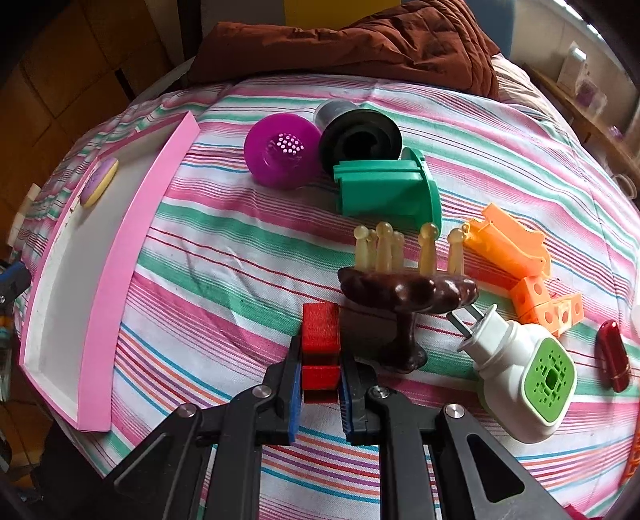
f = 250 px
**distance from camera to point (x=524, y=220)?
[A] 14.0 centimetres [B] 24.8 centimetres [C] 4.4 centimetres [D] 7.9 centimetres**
A

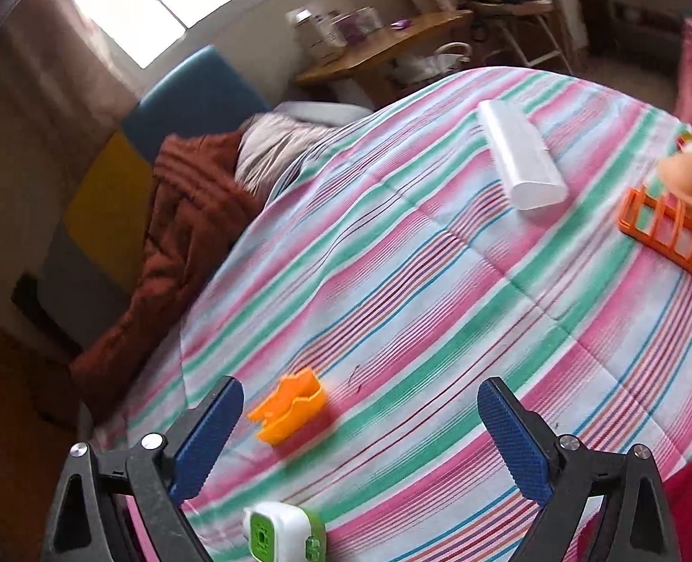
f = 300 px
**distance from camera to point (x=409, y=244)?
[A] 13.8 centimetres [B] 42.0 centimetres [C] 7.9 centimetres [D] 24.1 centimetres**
D

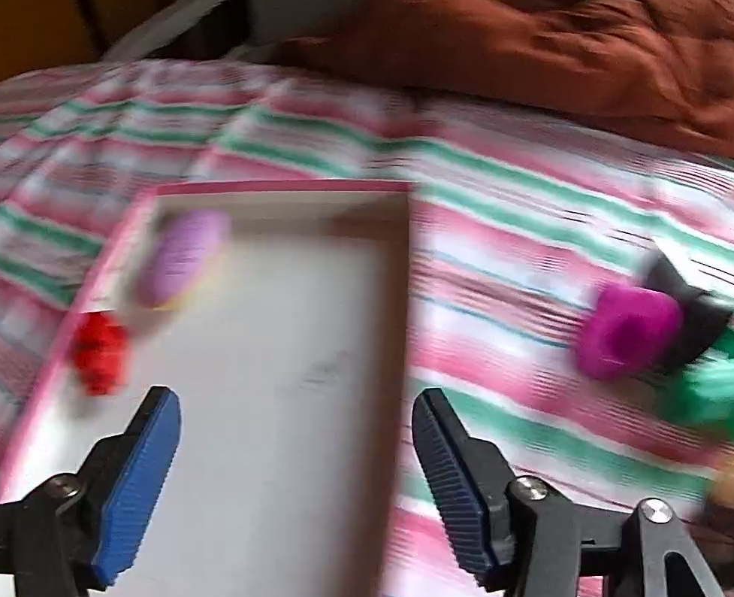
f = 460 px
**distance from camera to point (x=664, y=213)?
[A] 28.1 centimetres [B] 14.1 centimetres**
A

